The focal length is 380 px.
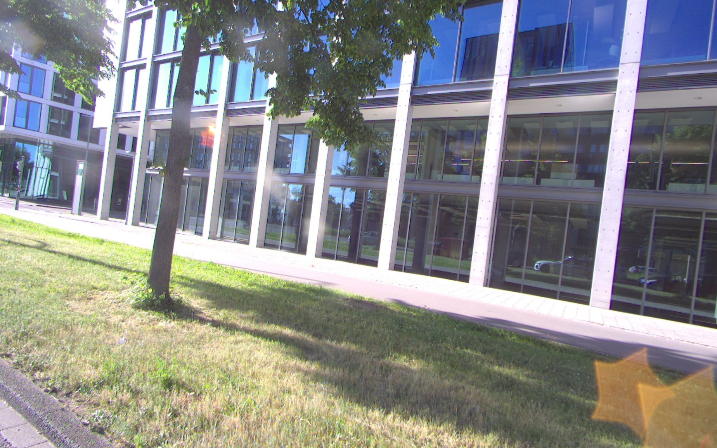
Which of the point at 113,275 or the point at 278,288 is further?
the point at 278,288

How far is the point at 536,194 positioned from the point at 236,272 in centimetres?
1107

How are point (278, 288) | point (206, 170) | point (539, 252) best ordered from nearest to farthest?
point (278, 288) → point (539, 252) → point (206, 170)

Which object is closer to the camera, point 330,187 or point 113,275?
point 113,275

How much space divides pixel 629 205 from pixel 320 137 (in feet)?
37.9

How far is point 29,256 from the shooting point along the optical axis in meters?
7.98

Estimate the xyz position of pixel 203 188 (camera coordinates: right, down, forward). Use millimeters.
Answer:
(-10073, -2202, 24999)

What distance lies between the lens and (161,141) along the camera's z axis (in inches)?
1214

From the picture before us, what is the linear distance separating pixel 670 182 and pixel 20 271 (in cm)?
2883

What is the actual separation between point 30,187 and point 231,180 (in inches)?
1400

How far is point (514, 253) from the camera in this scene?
14.9 metres

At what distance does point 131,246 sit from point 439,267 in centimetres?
1563

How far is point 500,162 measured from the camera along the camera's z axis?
45.0 ft

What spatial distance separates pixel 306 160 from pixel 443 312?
629 inches

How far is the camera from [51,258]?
26.5 feet

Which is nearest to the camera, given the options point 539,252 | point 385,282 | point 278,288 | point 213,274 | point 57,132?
point 278,288

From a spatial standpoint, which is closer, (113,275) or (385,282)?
(113,275)

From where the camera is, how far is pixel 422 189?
1682 cm

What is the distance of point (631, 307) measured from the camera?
14231 mm

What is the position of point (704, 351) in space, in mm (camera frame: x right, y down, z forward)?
(6863, 2443, 7525)

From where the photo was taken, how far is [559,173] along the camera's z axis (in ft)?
75.2

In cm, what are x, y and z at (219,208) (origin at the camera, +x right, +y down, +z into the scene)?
(-784, -83, 2166)

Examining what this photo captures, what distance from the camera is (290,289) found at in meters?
8.77
